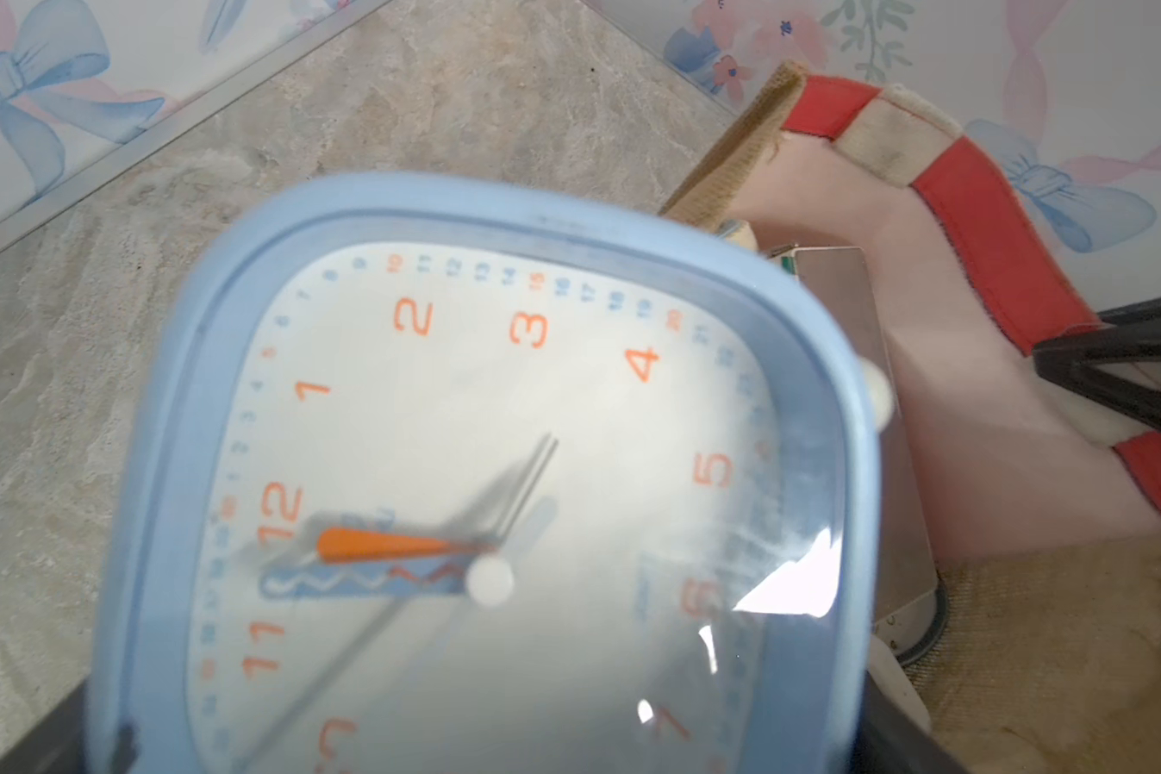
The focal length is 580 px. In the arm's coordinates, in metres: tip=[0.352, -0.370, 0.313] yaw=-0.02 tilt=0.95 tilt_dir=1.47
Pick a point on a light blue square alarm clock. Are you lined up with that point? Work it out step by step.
Light blue square alarm clock: pixel (483, 493)
Going straight down, the gripper lands at: (495, 630)
Offset right in the picture ~ -0.004 m
Offset up in the picture ~ 0.015 m
Picture right, in the arm's axes = (cos(yaw), sin(yaw)) = (cos(-0.02), sin(-0.02)) = (1.000, -0.020)
Picture up, in the arm's axes = (-sin(yaw), cos(yaw)) = (0.020, 1.000)
Move = offset right * picture right + offset up * picture up = -0.004 * (1.000, -0.020) + 0.015 * (0.020, 1.000) = (-0.004, 0.015) m
New position = tip + move = (0.352, -0.370) + (-0.004, 0.015) = (0.348, -0.355) m
Length of the move = sqrt((-0.004)**2 + 0.015**2) = 0.016 m
Lined up (within 0.02 m)? 0.016 < 0.02, so yes
